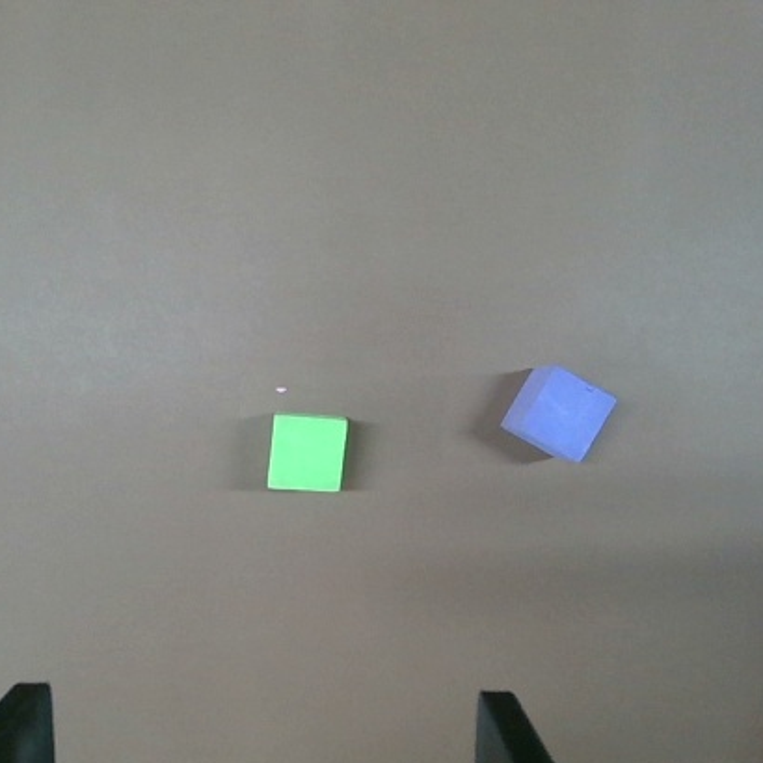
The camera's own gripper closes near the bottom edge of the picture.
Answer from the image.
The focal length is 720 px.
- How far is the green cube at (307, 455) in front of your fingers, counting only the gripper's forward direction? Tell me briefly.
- Looks like 16.9 inches.
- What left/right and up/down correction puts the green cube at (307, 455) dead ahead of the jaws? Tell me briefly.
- 0.3 inches right and 1.0 inches up, roughly.
